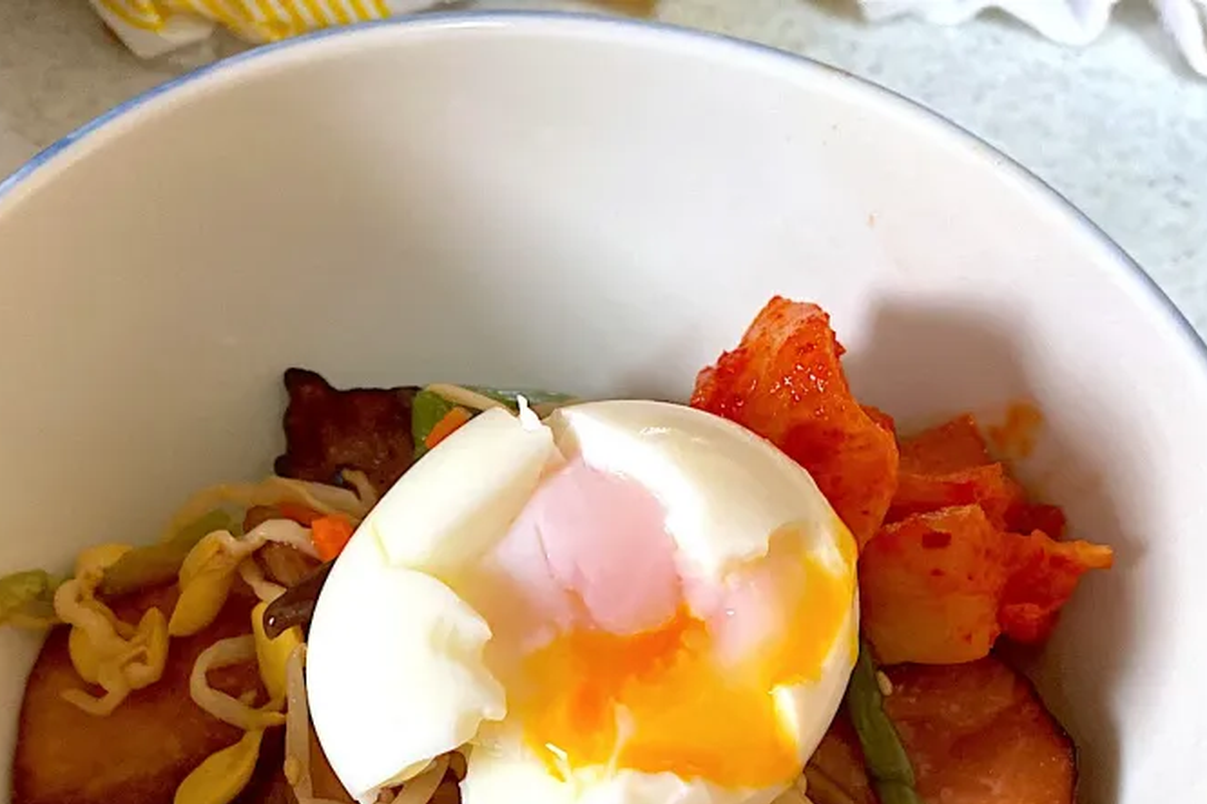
Q: What would a ruler say the runny egg yolk is, lengthwise (mm)? No need to be exact. Leave out the unit.
A: 33
Q: How much is the distance from the green vegetable piece at (899, 797) to the egg white at (437, 640) (mm)? No need to be exact. Leave out the unit.
A: 55
